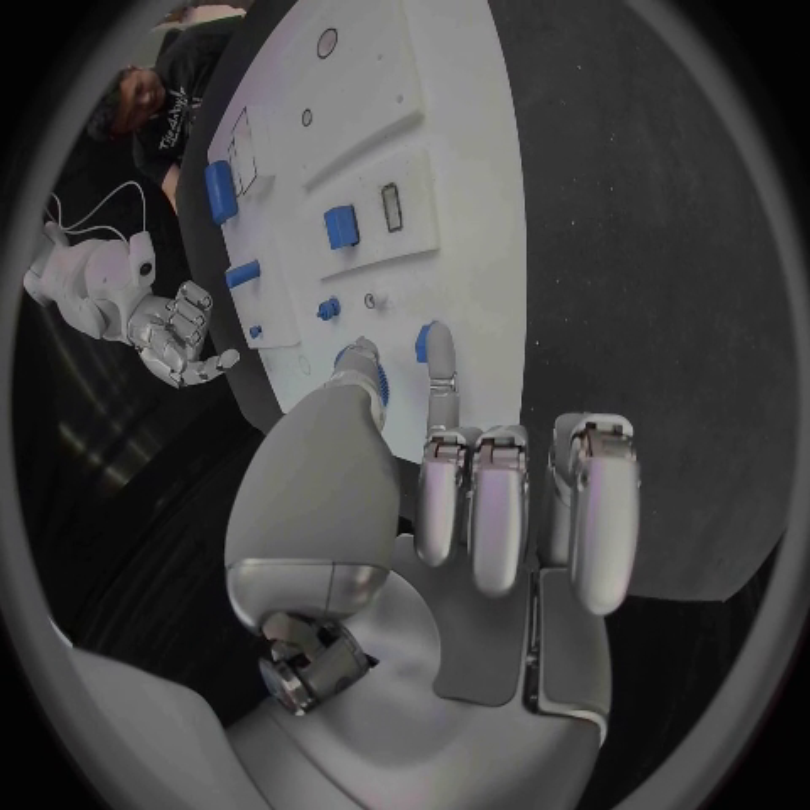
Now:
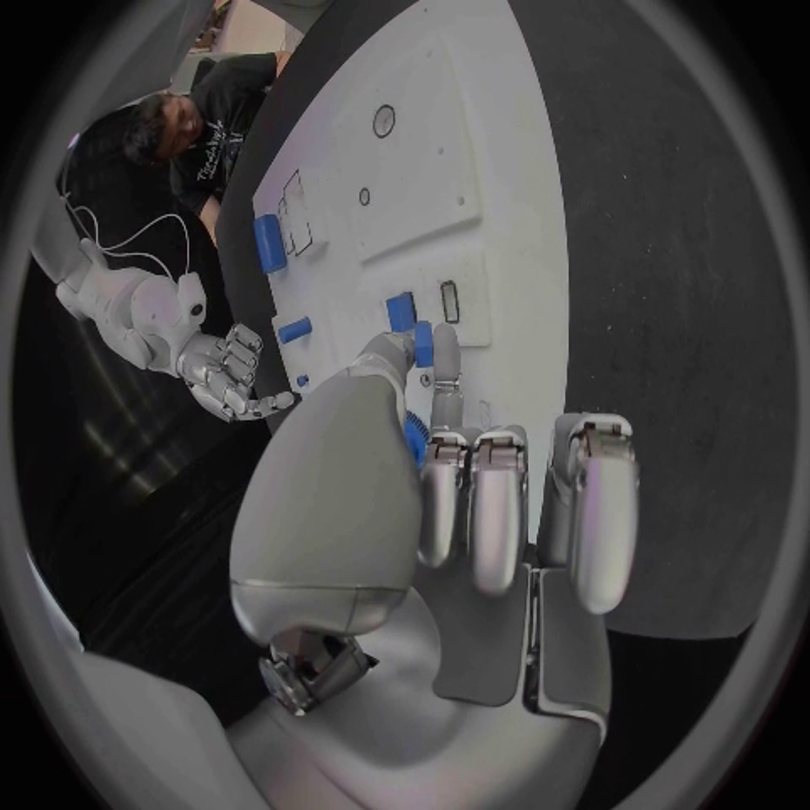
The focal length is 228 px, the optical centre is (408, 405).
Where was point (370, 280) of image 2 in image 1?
[312, 203]
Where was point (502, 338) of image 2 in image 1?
[450, 241]
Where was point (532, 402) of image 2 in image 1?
[489, 313]
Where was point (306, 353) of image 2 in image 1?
[257, 301]
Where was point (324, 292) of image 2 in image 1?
[272, 230]
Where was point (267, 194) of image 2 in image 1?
[220, 143]
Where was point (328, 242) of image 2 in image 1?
[274, 175]
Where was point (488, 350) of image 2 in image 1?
[436, 255]
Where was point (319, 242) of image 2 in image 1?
[266, 176]
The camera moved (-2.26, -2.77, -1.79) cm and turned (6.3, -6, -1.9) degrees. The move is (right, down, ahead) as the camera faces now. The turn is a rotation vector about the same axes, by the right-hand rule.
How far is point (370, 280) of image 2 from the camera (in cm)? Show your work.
In image 1: (312, 203)
Lens distortion: too large to triangulate
Estimated depth ≈ 18.2 cm
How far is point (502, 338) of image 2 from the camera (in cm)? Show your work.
In image 1: (450, 241)
Lens distortion: too large to triangulate
Estimated depth ≈ 14.4 cm
